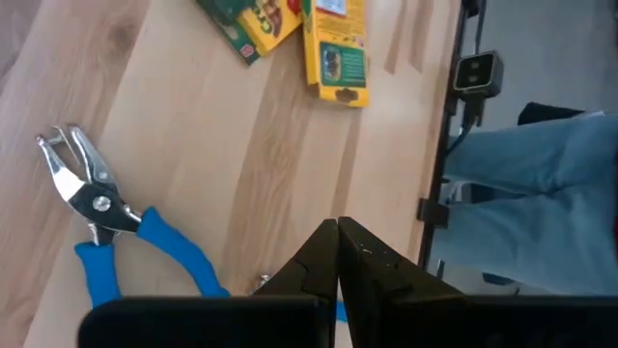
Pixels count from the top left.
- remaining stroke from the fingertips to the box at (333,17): 0.189 metres
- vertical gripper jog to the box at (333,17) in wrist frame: up: 0.091 metres
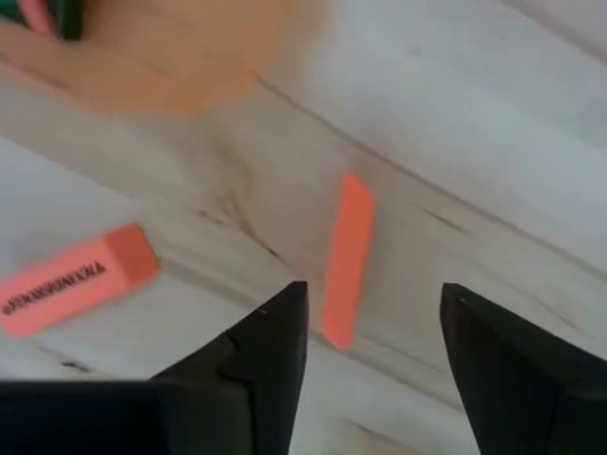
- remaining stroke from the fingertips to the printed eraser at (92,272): 0.033 metres
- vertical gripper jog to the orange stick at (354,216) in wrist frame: up: 0.008 metres
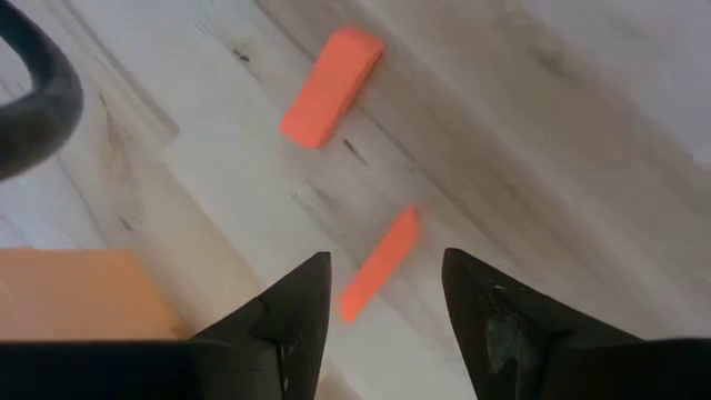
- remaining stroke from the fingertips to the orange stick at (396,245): 0.054 metres
